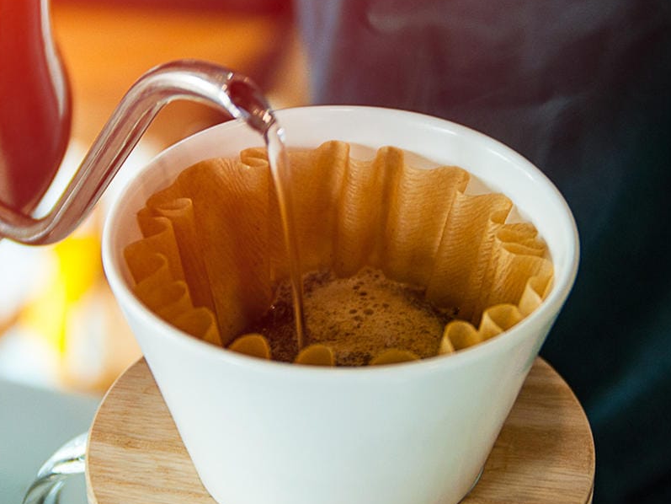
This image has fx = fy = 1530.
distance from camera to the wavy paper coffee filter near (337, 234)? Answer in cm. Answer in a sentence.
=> Relative to the camera, the wavy paper coffee filter near (337, 234) sits at a depth of 40.5 centimeters.
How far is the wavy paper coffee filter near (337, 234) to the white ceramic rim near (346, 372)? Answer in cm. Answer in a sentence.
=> From the wavy paper coffee filter near (337, 234) to the white ceramic rim near (346, 372) it is 8.9 centimeters.
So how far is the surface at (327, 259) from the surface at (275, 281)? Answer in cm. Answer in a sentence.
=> The surface at (327, 259) and the surface at (275, 281) are 1.5 centimeters apart.
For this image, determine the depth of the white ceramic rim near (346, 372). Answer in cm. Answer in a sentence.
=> The camera is separated from the white ceramic rim near (346, 372) by 31.9 centimeters.
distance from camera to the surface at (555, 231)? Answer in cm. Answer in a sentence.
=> In camera coordinates, the surface at (555, 231) has a depth of 36.1 centimeters.
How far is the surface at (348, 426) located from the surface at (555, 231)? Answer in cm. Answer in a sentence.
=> The straight-line distance between the surface at (348, 426) and the surface at (555, 231) is 7.2 centimeters.
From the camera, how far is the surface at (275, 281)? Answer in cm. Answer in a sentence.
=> From the viewpoint of this photo, the surface at (275, 281) is 40.8 centimeters away.
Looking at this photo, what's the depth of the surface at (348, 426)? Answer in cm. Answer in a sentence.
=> The surface at (348, 426) lies at roughly 32.8 centimeters from the camera.
